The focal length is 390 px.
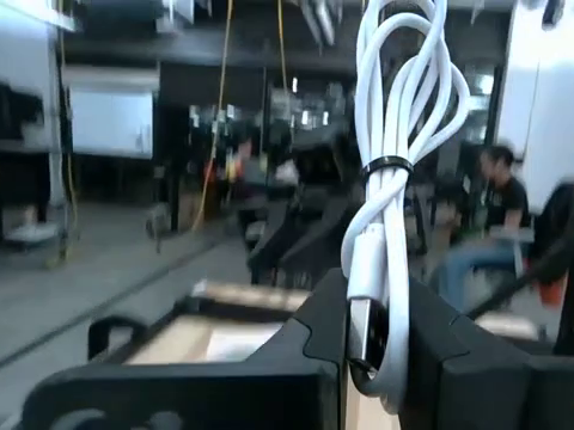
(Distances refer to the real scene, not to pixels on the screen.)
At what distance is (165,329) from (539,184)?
14.624ft

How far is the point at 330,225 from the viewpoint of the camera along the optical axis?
0.302 metres

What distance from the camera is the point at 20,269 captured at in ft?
11.120

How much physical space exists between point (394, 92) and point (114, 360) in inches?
24.63

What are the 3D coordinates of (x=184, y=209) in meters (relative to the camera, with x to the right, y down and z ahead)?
(-1.230, -0.064, 4.872)

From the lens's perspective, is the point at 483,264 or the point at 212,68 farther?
the point at 212,68

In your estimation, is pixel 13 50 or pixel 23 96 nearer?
pixel 23 96

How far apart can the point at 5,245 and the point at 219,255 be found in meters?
1.850

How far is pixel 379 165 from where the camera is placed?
9.5 centimetres

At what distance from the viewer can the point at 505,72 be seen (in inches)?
166.82

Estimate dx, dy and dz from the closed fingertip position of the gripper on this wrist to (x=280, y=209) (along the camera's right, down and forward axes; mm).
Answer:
(-26, -25, 237)

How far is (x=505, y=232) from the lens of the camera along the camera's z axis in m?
2.250

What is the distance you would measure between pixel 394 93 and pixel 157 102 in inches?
199.78

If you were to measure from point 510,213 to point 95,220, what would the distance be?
4.697 metres

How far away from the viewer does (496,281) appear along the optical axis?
238.2 centimetres

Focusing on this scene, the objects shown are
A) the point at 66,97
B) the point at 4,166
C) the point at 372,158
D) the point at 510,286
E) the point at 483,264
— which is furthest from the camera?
the point at 66,97

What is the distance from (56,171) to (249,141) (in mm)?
2061

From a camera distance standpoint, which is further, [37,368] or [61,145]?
[61,145]

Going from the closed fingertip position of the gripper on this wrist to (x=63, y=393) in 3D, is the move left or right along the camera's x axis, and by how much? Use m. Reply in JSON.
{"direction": "left", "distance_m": 0.042}

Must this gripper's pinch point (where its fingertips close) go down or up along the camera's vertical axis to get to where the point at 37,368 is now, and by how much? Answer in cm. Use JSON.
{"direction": "down", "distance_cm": 75.0}

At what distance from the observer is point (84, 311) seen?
268.4 cm

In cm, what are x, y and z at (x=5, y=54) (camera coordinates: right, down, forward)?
(-280.1, -161.0, 416.1)

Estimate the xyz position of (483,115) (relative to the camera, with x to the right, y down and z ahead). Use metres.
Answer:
(2.356, -1.198, 4.417)

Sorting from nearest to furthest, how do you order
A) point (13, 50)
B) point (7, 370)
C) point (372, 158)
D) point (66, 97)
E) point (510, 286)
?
point (372, 158) < point (510, 286) < point (7, 370) < point (13, 50) < point (66, 97)

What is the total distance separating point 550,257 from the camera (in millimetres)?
613

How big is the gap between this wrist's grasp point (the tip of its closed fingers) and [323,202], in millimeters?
236

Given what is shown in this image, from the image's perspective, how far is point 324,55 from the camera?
4.537 metres
